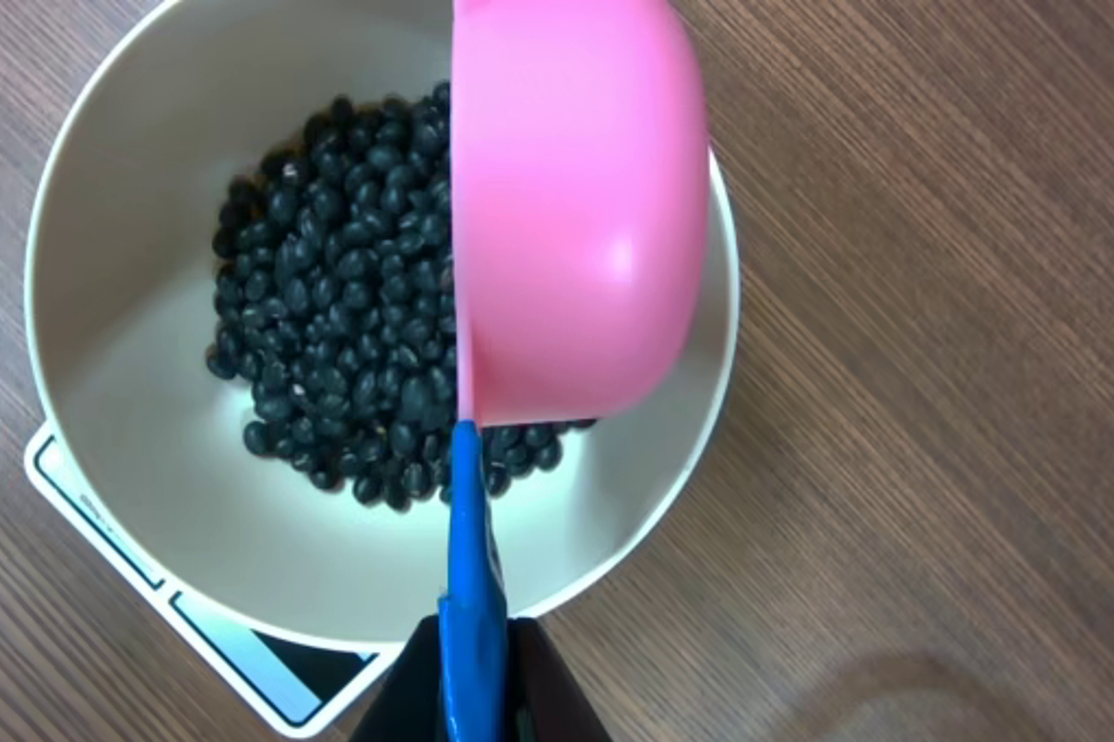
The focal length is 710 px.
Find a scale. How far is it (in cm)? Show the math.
Pixel: (300, 684)
Opposite edges: (57, 510), (353, 700)
Size in pixels = √((353 - 57)² + (700 - 510)²) = 352 px
Physical size ≈ 13.1 cm
Distance from the camera = focal length · physical size / size in pixels = 710 · 13.1 / 352 = 26.4 cm
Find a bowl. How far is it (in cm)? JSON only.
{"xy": [324, 568], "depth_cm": 19.5}
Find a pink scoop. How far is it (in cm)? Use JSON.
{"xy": [582, 140], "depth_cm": 10.0}
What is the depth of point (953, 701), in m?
0.26
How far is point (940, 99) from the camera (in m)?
0.25
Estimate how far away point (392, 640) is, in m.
0.17
